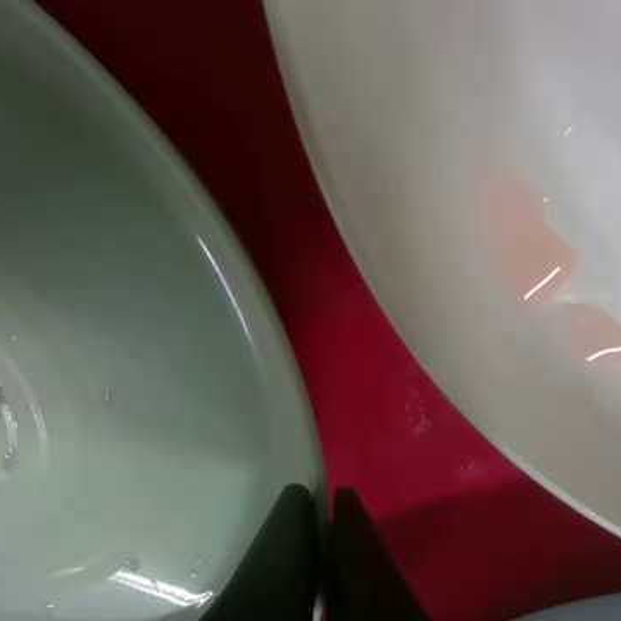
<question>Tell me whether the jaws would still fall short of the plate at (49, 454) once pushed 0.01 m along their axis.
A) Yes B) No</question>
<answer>A) Yes</answer>
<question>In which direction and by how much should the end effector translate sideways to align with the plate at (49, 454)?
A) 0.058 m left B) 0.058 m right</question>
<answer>A) 0.058 m left</answer>
